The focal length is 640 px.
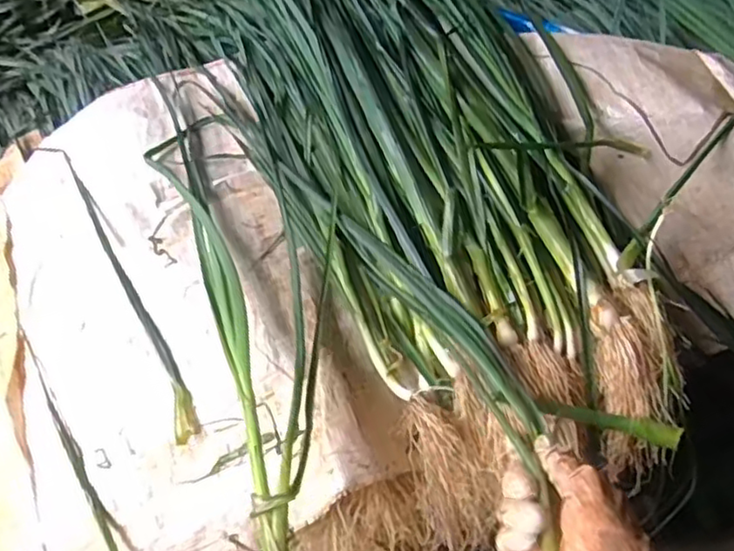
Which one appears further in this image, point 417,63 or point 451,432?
point 417,63

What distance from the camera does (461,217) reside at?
0.54 m

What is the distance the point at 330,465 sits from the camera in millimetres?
488

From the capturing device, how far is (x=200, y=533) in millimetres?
542

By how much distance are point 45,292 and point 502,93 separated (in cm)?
49.5

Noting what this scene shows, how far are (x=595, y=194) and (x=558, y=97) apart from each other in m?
0.17

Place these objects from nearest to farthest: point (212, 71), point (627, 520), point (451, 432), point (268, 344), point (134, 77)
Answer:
point (627, 520) < point (451, 432) < point (268, 344) < point (212, 71) < point (134, 77)

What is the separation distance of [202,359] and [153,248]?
130mm

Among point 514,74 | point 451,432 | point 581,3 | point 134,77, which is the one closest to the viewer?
point 451,432

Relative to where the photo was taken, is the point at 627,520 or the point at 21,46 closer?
the point at 627,520

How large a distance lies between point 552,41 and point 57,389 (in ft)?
2.02

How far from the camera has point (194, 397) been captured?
0.56m

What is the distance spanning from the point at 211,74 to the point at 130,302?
0.990 feet

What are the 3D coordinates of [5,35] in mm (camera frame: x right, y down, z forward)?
(-541, -368, 1026)

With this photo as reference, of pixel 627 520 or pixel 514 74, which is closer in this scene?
pixel 627 520

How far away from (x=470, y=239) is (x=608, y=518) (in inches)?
10.01

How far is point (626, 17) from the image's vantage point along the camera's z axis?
35.89 inches

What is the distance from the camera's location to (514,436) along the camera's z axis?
1.381 feet

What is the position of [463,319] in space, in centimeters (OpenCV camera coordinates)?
(7.7, 3.4, 49.7)

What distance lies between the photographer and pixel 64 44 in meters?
0.98

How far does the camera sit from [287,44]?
697 millimetres

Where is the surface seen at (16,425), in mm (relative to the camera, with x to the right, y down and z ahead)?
(-323, 137, 659)

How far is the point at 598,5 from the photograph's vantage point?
94.2 centimetres
